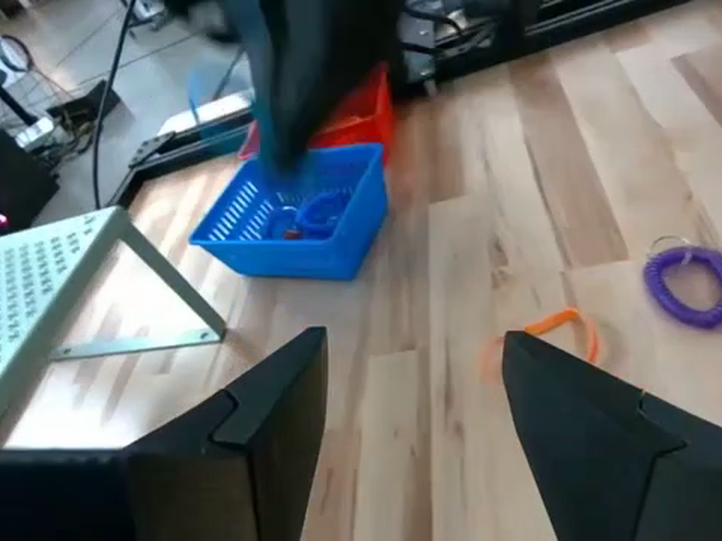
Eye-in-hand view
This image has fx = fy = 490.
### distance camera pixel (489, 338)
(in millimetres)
~304 mm.

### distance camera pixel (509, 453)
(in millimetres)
~254 mm.

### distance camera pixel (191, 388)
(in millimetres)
~380 mm.

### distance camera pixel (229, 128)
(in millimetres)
~670 mm.

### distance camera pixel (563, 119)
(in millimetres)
~417 mm.

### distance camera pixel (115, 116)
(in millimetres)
~3798 mm.

